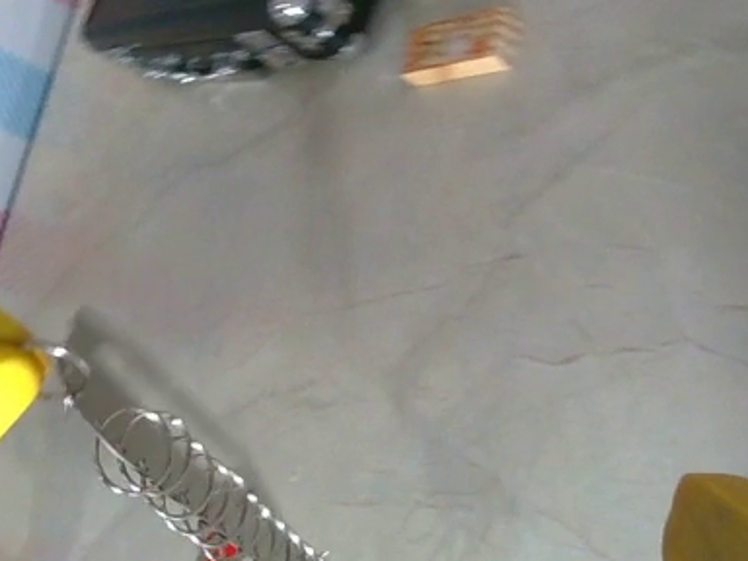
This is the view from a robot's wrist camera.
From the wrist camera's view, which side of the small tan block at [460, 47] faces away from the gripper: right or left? right
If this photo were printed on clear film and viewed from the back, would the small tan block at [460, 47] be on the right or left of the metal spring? left
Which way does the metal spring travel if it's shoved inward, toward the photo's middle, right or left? right
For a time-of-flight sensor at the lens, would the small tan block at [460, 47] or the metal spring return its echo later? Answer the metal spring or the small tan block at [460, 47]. the small tan block
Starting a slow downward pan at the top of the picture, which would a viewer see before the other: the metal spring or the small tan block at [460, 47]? the small tan block
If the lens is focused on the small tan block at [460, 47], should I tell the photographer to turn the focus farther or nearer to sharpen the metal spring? nearer
